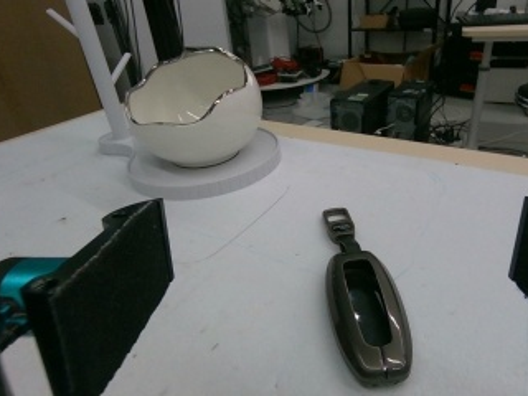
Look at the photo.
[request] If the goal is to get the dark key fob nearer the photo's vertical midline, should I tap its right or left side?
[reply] right
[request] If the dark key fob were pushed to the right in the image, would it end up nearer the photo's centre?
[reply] no
